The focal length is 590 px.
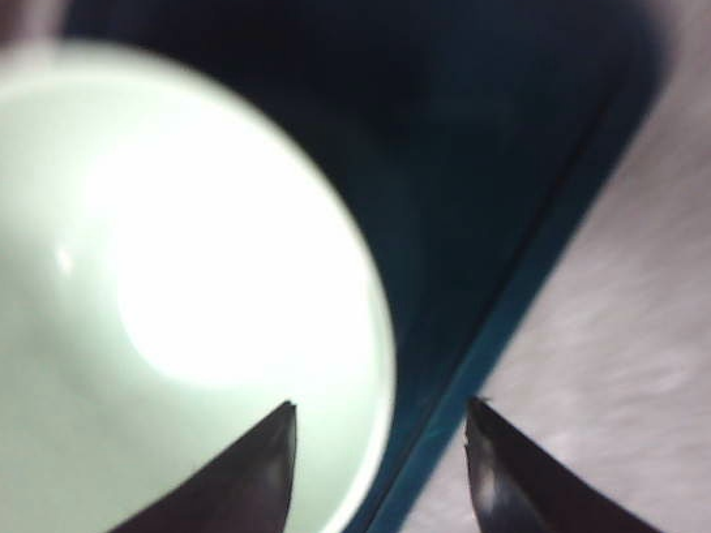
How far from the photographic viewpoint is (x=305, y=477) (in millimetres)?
162

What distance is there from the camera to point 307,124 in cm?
18.3

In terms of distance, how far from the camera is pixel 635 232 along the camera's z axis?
17.8cm

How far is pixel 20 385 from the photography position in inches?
7.13

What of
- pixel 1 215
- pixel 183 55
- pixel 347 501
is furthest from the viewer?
pixel 183 55

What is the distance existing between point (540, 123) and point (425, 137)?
0.034 meters

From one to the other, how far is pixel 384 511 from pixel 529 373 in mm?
69

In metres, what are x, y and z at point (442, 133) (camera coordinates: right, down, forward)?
(0.026, -0.040, 0.177)

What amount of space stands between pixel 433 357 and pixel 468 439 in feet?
0.256

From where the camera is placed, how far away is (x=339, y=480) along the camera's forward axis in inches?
5.72

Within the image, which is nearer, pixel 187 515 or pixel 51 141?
pixel 187 515

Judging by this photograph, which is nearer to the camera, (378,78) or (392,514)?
(378,78)

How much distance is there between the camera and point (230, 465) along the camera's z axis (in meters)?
0.095

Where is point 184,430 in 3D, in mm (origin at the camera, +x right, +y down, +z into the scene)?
(-59, 57, 205)

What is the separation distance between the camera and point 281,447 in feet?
0.344

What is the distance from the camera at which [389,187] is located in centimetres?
18.3

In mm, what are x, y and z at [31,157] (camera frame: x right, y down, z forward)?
(-84, -28, 158)

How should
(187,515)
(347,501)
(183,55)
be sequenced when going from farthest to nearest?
(183,55) → (347,501) → (187,515)

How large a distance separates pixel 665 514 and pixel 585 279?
8.7cm

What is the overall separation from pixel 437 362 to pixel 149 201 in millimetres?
106

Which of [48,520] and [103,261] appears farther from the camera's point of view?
[103,261]

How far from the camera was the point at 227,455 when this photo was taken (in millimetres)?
99

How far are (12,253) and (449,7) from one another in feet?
0.465
